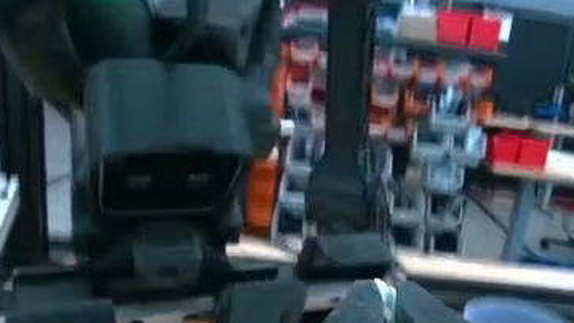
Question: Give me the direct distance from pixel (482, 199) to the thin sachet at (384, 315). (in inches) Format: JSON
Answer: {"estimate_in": 153.4}

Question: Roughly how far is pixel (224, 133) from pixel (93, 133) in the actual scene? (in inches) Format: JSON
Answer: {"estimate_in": 1.5}

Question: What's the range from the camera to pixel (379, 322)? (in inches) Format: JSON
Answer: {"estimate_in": 3.2}

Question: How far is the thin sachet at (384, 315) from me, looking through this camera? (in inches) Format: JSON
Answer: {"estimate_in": 3.4}

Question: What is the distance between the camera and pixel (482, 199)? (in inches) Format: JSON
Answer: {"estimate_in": 145.8}

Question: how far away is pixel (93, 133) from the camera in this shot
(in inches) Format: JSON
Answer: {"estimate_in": 6.4}

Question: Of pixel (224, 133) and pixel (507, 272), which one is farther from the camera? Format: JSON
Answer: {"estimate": "pixel (507, 272)"}

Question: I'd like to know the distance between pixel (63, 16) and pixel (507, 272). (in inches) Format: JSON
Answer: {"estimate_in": 26.6}

